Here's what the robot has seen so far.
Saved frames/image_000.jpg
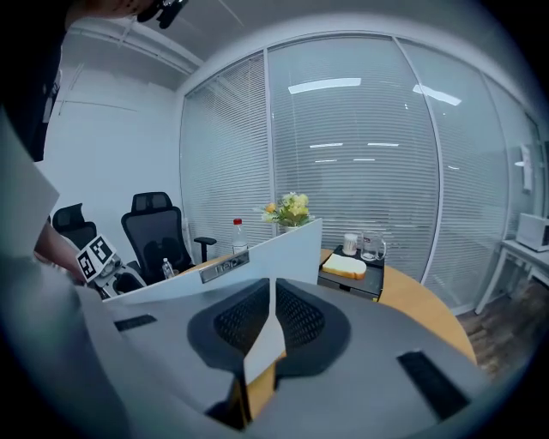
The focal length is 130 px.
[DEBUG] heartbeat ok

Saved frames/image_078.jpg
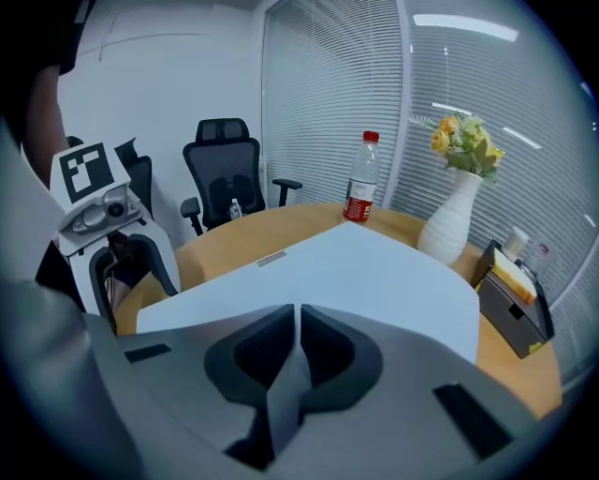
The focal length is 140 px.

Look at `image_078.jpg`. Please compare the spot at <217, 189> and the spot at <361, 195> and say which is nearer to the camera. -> The spot at <361, 195> is nearer.
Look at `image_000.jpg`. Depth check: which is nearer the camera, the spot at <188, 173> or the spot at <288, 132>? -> Looks like the spot at <288, 132>.
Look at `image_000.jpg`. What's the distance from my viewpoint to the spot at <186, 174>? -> Somewhere near 114.0 centimetres.
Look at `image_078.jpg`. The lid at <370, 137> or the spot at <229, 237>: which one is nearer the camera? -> The lid at <370, 137> is the nearer one.
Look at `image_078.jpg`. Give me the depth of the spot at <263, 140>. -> I'd say 105.4 centimetres.
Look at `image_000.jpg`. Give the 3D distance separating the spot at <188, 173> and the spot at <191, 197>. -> Looks like 25.0 centimetres.
